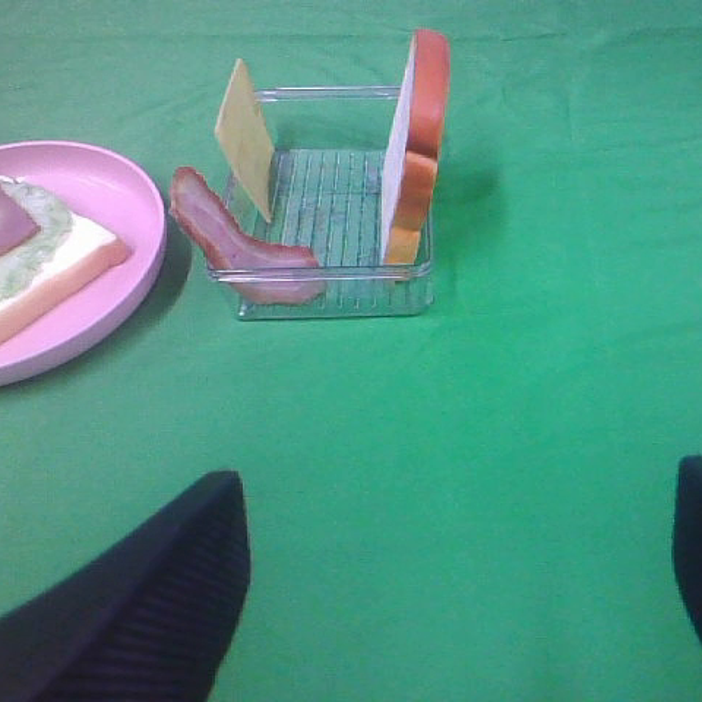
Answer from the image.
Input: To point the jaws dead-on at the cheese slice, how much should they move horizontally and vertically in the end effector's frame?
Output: Approximately 13.5 centimetres left and 2.5 centimetres up.
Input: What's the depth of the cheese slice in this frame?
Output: About 50.9 centimetres.
